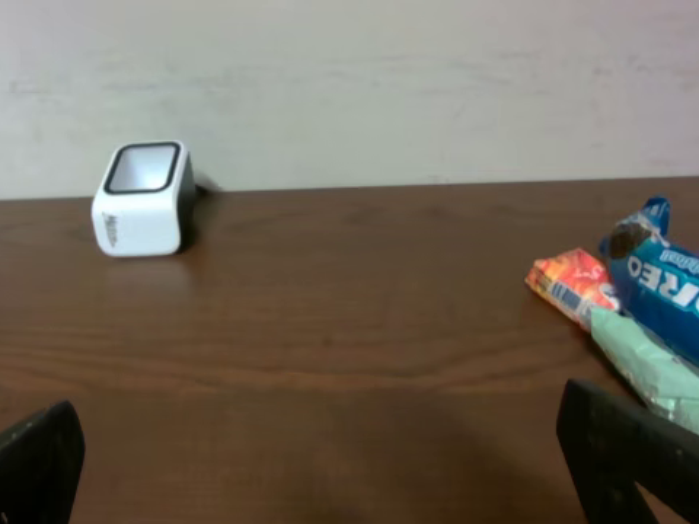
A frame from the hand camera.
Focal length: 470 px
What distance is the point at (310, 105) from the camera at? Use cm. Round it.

55

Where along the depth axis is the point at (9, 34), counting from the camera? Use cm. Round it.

49

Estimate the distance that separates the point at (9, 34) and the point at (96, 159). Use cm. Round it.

16

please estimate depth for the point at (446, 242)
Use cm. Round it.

50

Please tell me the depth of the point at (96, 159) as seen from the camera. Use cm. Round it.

57

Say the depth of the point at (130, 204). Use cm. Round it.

44

